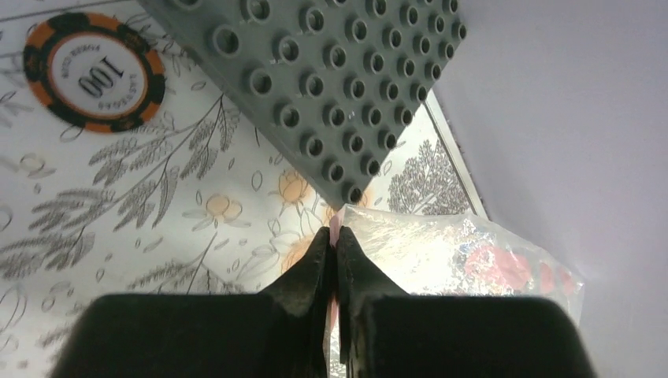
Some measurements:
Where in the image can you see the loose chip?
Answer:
column 94, row 72
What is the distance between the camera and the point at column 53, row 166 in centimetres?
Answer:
12.2
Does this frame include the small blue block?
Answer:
no
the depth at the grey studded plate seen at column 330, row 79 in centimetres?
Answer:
13.5
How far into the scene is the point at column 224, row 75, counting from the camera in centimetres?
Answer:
10.6
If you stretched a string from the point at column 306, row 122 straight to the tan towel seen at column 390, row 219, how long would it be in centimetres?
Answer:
no tan towel visible
